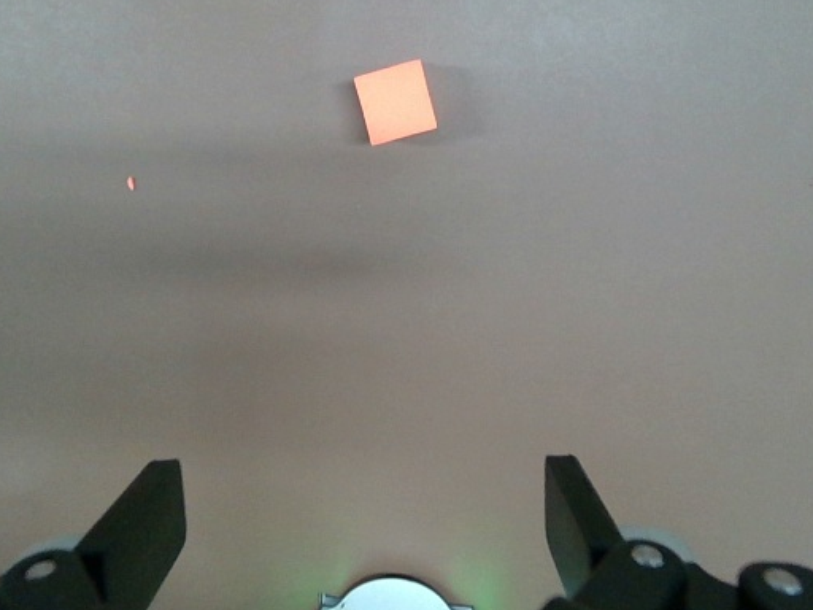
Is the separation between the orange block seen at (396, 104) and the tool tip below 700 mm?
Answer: yes
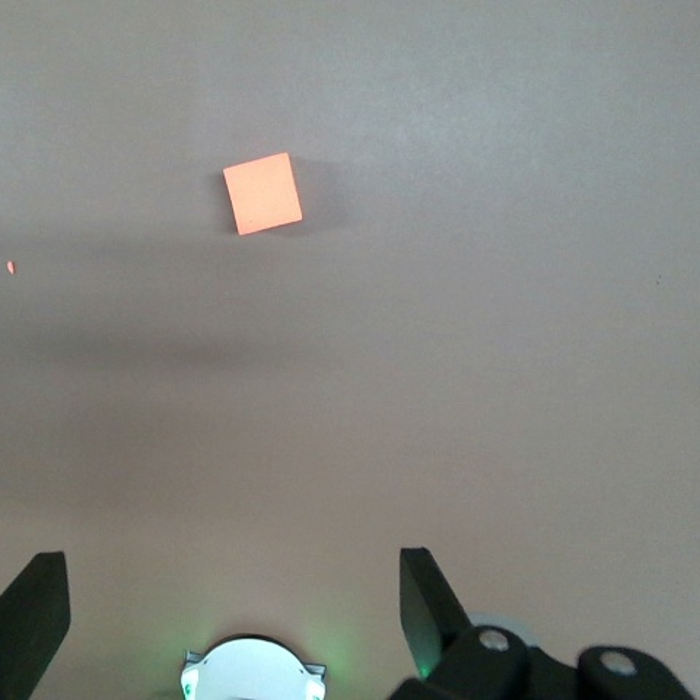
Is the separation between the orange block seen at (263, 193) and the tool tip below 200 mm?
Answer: no
